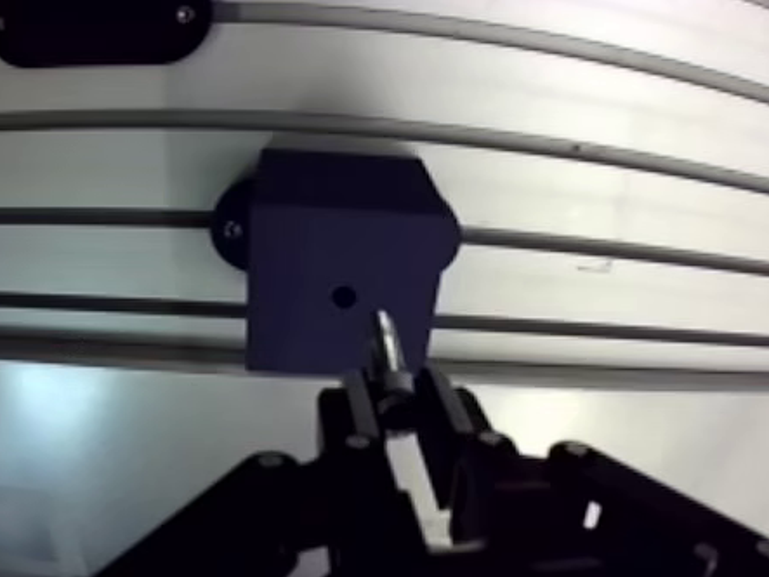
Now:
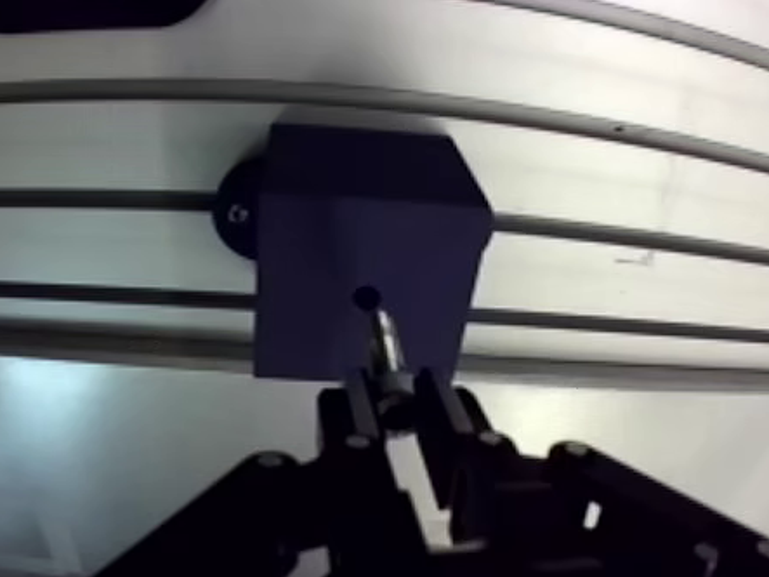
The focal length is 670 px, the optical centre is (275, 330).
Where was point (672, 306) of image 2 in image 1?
[634, 311]
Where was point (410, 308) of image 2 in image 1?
[383, 307]
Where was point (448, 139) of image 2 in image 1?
[418, 161]
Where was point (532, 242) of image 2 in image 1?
[498, 253]
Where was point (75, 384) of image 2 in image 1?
[84, 388]
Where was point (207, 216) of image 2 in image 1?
[205, 232]
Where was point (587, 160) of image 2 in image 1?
[547, 177]
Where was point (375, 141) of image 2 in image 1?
[353, 163]
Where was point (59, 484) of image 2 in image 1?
[67, 485]
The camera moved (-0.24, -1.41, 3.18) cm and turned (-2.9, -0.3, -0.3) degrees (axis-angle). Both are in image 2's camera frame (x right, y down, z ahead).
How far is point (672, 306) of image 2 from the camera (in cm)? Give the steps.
In image 1: (634, 311)
Lens distortion: too large to triangulate
Depth ≈ 29.9 cm
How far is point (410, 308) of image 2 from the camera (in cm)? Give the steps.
In image 1: (383, 307)
Lens distortion: small
With the camera's turn undone = (383, 307) rotated by (2.9, 0.3, 0.3) degrees = (387, 274)
Disparity in y = 274 − 308 = -34 px
Pixels from centre = 274 − 330 = -56 px
Depth = (focal length × move down − pixels from centre × move ahead) ÷ disparity = (670 × (-1.41) − (-56) × 3.18) ÷ (-34) = (-944.7 − (-178.08)) ÷ (-34) = -766.62 ÷ (-34) = 22.5 cm
